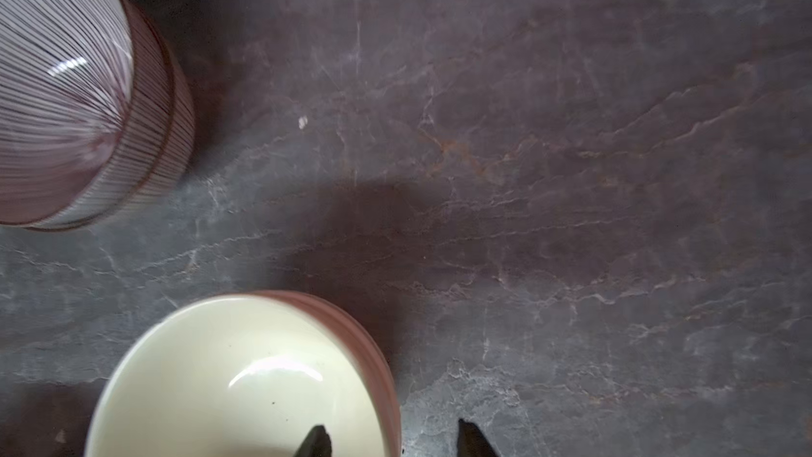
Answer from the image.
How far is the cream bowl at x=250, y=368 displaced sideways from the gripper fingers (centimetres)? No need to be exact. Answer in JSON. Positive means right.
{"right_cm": -7}
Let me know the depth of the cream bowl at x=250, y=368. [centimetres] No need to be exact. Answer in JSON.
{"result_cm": 16}
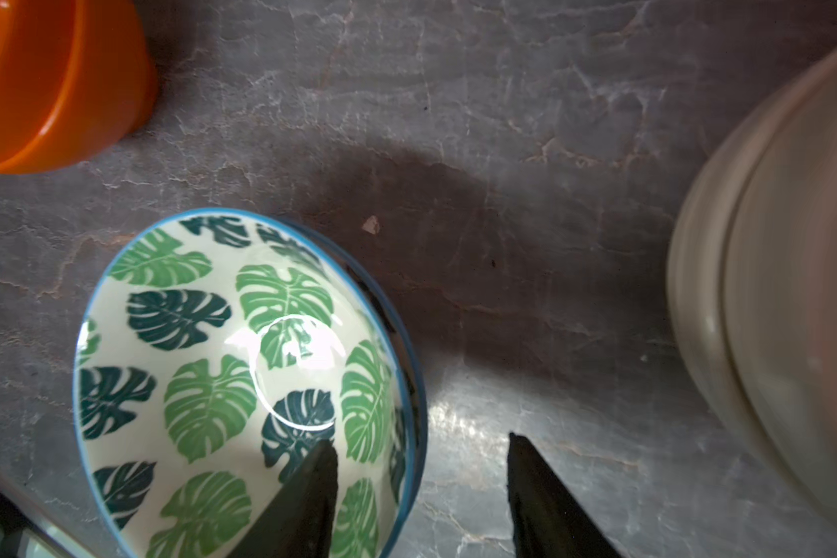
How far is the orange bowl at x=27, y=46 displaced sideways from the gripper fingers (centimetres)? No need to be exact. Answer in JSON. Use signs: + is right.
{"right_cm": -13}
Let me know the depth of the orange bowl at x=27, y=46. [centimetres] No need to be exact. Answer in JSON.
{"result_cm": 11}
